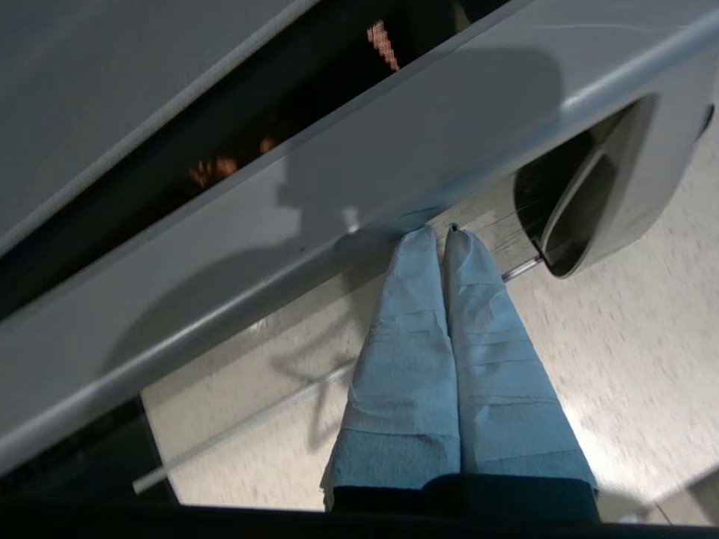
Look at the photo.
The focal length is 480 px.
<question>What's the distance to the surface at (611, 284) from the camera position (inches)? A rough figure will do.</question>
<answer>Roughly 13 inches from the viewpoint.</answer>
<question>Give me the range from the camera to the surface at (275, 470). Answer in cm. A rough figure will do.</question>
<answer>Roughly 39 centimeters from the viewpoint.</answer>
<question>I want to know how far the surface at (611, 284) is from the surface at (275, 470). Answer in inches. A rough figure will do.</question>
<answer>That's roughly 11 inches.</answer>
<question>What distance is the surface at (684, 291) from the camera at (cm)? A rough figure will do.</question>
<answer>Approximately 32 centimeters.</answer>
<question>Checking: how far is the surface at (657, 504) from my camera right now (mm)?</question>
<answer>Close to 312 millimeters.</answer>
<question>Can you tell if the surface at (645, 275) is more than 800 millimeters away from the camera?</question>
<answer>no</answer>
